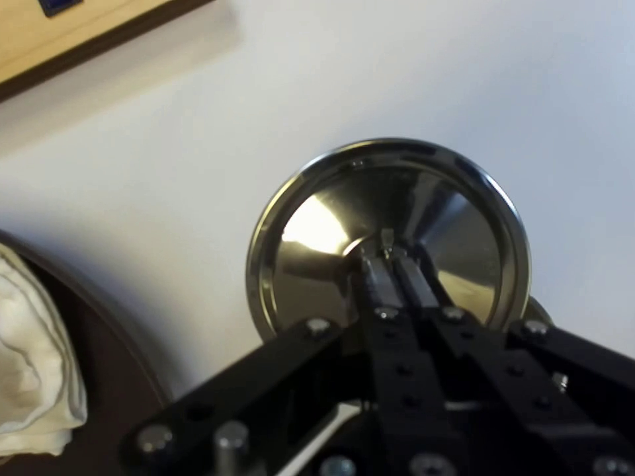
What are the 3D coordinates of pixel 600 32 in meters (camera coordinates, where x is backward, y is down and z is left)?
(-0.257, -0.106, -0.146)

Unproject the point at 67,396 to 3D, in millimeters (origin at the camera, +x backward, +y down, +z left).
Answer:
(-284, 95, 149)

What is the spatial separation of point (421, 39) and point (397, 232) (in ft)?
0.415

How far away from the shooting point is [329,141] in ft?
0.896

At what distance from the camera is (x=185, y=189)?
11.11 inches

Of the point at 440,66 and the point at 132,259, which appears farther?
the point at 132,259

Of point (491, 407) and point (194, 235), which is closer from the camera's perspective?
point (491, 407)

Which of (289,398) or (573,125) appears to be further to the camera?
(573,125)

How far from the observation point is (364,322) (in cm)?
12.7

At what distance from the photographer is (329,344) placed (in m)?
0.113

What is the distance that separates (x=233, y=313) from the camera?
29.8 centimetres

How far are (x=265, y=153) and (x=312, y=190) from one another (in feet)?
0.312

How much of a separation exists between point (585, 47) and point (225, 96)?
19.2 centimetres

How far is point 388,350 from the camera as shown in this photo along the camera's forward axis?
109 mm

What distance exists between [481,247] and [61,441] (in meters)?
0.274

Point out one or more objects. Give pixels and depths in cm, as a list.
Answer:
- lid [397, 178]: 18.9 cm

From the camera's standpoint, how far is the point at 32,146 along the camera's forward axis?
0.280m

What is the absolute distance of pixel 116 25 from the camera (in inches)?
9.53
